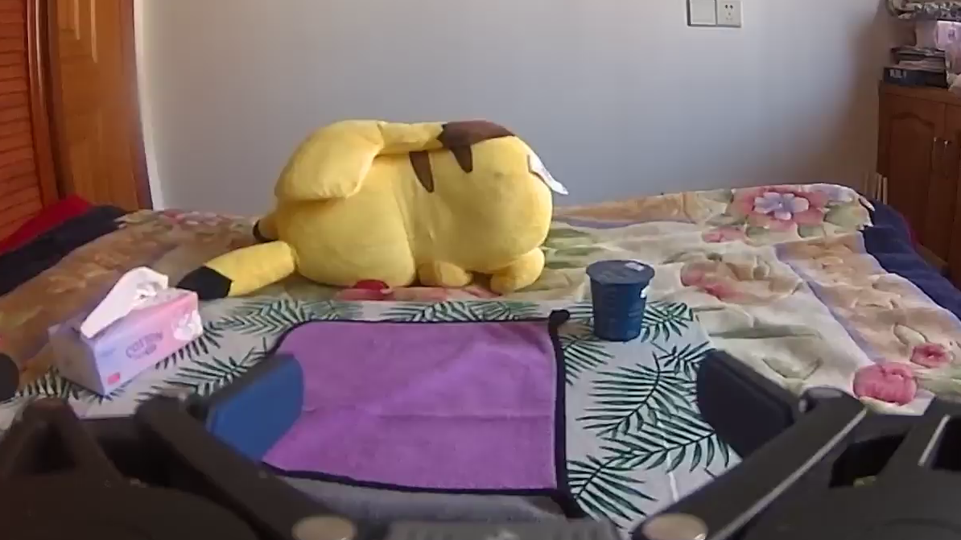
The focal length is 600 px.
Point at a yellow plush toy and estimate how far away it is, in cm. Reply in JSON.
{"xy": [434, 203], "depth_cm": 73.4}
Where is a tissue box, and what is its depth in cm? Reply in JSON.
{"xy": [166, 323], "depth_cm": 50.2}
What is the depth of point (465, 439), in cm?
39.2
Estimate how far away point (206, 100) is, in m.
1.73
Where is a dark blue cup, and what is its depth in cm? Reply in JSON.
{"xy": [617, 283], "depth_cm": 52.6}
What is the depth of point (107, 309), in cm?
44.5
